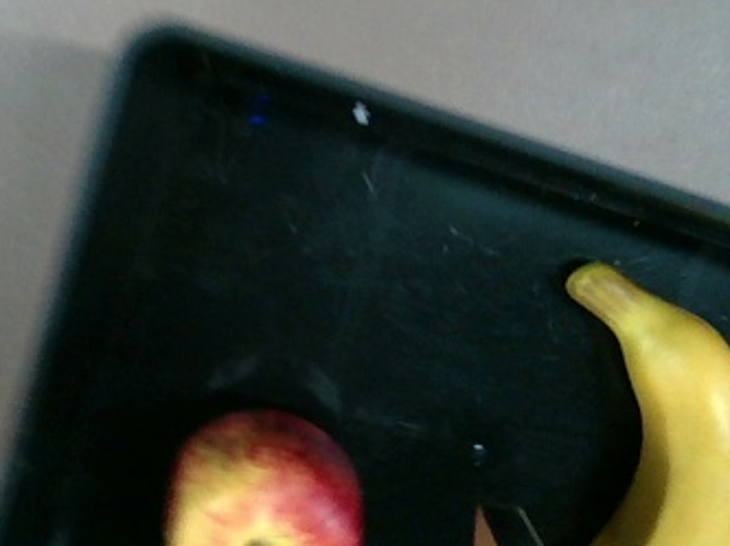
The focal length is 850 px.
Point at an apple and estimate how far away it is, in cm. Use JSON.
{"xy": [261, 520], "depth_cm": 27.0}
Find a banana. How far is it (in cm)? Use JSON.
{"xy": [685, 455], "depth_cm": 29.1}
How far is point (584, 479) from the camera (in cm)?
33.2
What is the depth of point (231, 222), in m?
0.32
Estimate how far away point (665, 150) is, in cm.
31.4
